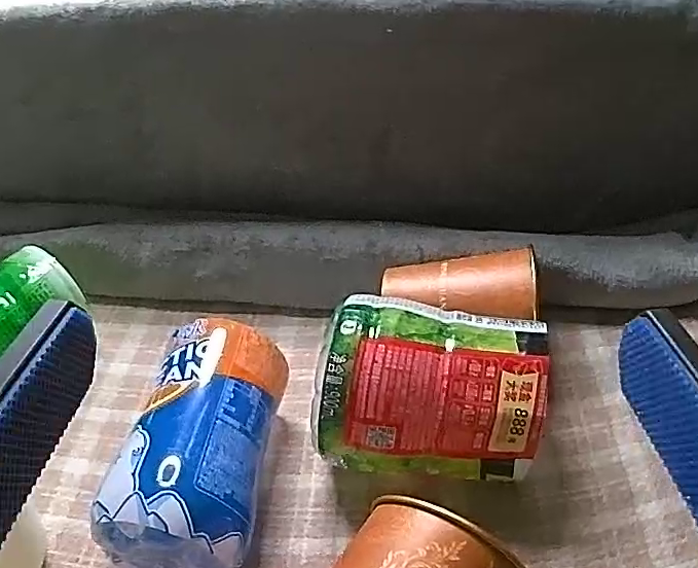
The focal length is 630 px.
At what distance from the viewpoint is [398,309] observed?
28.3 cm

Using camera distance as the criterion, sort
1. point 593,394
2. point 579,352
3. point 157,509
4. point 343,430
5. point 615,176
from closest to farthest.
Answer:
point 157,509, point 343,430, point 593,394, point 579,352, point 615,176

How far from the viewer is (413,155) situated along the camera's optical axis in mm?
390

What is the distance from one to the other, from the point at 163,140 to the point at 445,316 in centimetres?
22.3

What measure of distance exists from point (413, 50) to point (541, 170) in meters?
0.116

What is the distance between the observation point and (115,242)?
0.401 meters

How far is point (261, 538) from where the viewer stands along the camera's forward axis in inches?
11.03

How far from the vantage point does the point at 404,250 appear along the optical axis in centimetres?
38.5

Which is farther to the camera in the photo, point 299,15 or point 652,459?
point 299,15

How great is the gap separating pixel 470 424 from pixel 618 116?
0.232 m

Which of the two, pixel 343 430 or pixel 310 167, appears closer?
pixel 343 430

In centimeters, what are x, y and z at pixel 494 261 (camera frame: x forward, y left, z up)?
(33.8, -7.9, 1.0)

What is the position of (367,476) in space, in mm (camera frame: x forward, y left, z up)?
(308, -9, -97)

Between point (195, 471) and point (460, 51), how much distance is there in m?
0.268

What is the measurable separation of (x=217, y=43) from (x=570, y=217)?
0.850 ft

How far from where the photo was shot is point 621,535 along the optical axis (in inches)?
10.44

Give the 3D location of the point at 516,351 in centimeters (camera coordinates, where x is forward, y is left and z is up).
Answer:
(26.6, -7.1, -3.1)

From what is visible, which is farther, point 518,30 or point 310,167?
point 310,167

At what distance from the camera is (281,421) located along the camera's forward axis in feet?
1.107

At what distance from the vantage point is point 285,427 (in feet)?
1.096

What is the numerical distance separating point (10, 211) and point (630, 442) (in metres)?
0.432

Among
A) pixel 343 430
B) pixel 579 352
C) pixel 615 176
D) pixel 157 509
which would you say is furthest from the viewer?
pixel 615 176

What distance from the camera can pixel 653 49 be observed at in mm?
341
